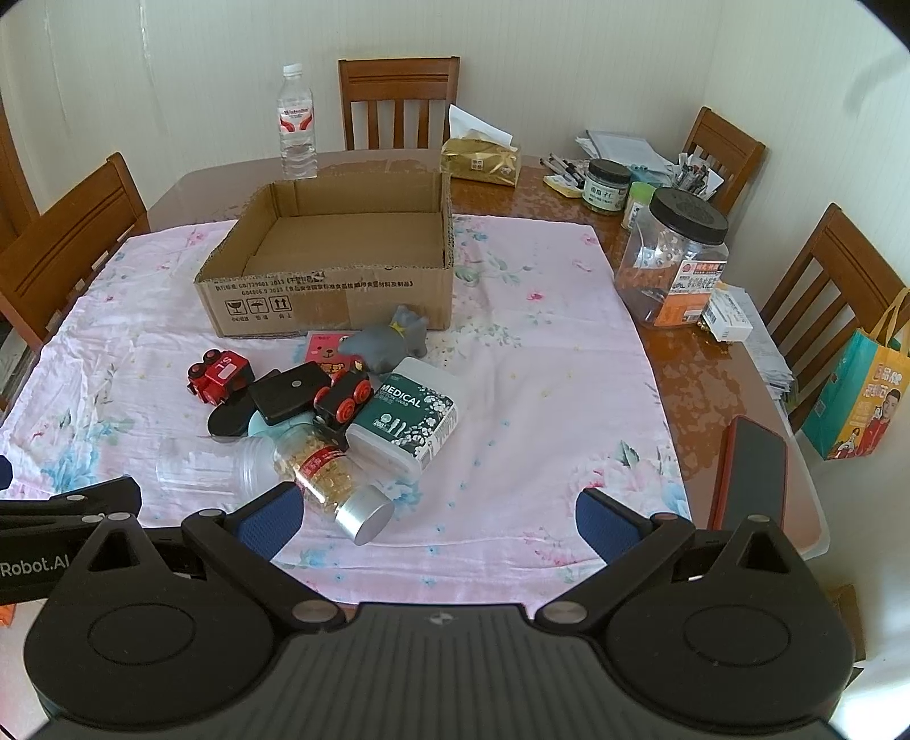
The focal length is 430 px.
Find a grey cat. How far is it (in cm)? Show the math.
Pixel: (384, 345)
Endpoints: (363, 360), (427, 321)
Apparent span = sqrt((427 - 363)**2 + (360 - 321)**2) = 75 px
Physical span ~ 6.7 cm
Distance = focal length * physical span / apparent span = 430 * 6.7 / 75 = 38.4 cm
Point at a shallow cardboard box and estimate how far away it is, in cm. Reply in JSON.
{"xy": [327, 250], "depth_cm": 48.8}
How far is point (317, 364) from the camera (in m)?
0.366
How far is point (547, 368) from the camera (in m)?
0.393
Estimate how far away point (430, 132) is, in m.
1.229
